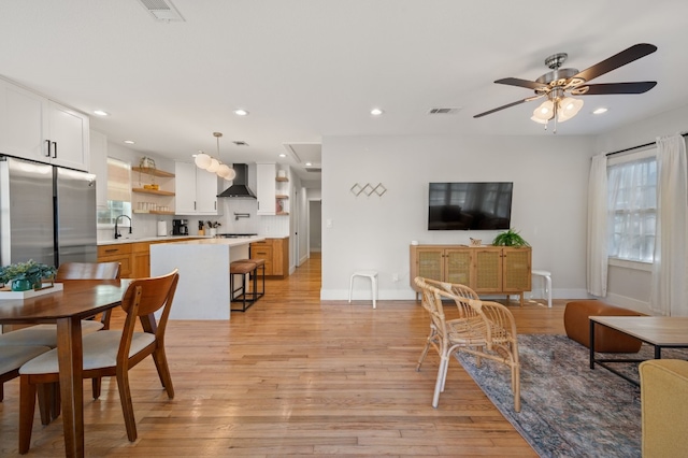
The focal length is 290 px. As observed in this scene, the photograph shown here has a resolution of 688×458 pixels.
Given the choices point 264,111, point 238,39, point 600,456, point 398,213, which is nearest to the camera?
point 600,456

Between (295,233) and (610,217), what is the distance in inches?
235

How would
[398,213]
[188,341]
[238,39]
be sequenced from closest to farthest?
1. [238,39]
2. [188,341]
3. [398,213]

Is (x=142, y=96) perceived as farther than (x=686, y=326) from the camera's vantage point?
Yes

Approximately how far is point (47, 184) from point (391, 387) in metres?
3.90

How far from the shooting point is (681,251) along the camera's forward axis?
3.17 meters

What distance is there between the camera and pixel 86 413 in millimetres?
1748

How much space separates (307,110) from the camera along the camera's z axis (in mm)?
3352

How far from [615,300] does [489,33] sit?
4.22 m

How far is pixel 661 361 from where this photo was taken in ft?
3.32

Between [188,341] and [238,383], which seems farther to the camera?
[188,341]

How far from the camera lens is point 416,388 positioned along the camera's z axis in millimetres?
2020

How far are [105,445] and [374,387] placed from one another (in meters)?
1.55

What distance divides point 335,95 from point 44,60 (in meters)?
2.42

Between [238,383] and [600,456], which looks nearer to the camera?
[600,456]

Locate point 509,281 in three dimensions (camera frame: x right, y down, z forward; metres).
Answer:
(2.30, 0.73, 4.02)

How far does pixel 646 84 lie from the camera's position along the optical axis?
2.07 metres

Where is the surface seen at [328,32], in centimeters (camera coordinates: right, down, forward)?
(-11, -136, 199)

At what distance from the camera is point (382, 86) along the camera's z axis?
2.78 m

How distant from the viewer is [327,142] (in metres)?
4.37

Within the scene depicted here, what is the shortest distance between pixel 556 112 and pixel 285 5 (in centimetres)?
222

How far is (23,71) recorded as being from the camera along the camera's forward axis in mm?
2488

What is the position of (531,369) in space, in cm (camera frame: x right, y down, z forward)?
(147, 110, 226)
